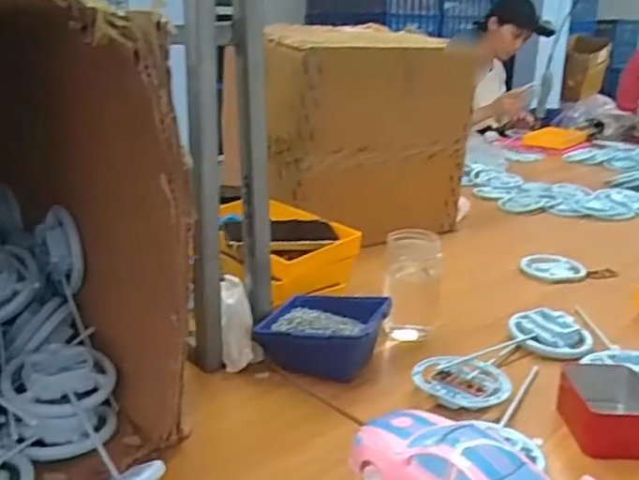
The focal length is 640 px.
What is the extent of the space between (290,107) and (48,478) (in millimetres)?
654

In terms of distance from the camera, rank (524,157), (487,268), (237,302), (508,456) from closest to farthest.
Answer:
(508,456) → (237,302) → (487,268) → (524,157)

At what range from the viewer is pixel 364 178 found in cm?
111.0

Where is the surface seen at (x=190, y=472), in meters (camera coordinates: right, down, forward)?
(-0.122, 0.220, 0.600)

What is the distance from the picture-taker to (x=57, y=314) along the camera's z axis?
2.399 feet

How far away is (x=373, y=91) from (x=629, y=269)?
51.3 cm

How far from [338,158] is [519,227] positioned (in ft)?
1.407

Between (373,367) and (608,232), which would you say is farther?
(608,232)

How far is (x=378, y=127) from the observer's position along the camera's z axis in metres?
1.072

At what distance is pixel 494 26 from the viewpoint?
6.991ft

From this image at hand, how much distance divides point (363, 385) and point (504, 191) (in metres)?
0.892

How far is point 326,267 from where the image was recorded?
2.937 ft

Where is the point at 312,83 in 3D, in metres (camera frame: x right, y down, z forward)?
(-0.011, -0.246, 1.002)

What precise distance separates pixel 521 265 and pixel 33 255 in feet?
2.434

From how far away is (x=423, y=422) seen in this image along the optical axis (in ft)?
1.773

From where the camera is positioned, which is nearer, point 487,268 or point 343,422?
point 343,422

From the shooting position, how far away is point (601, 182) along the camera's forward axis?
165.0 cm

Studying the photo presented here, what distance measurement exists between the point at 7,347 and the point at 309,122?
1.853 ft

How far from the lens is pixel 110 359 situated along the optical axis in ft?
2.204

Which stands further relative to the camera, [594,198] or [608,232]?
[594,198]

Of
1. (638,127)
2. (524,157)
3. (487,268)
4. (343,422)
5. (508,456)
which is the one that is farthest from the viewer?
(638,127)

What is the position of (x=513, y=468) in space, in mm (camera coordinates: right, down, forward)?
(141, 165, 460)

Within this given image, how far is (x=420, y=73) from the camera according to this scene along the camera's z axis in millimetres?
1047
